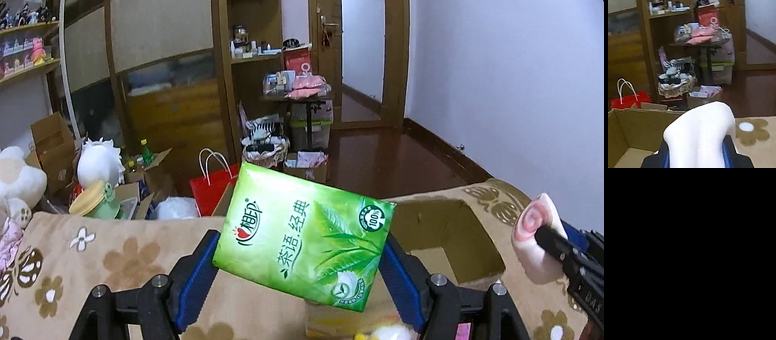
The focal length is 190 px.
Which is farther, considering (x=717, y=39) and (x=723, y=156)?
(x=717, y=39)

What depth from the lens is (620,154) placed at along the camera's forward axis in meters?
0.364

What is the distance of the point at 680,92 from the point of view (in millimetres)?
1311

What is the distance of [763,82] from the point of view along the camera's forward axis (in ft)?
5.653

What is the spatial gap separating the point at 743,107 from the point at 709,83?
32.4 centimetres

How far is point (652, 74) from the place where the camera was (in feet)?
4.608

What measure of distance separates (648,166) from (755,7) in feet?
6.505

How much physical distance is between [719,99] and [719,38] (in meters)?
0.419

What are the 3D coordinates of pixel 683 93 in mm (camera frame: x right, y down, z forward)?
(-59, 70, 1327)

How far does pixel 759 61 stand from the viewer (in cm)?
198.4

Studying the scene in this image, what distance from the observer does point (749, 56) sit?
197.4 centimetres

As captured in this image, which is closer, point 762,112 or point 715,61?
point 762,112

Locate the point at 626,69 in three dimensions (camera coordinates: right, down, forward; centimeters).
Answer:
(-55.2, -12.3, 148.6)

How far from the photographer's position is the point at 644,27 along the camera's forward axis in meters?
1.267

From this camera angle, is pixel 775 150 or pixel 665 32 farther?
pixel 665 32

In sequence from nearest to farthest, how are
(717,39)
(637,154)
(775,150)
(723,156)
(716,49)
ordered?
(723,156) → (775,150) → (637,154) → (717,39) → (716,49)

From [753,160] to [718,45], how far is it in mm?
1014

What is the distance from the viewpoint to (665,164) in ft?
0.282

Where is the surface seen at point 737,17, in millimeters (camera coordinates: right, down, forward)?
(458, -684, 1754)

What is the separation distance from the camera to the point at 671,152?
9.7 cm

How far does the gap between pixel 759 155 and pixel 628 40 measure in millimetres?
1338

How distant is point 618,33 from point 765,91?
135.7 centimetres

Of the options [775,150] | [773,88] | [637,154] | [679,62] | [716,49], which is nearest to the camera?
[775,150]
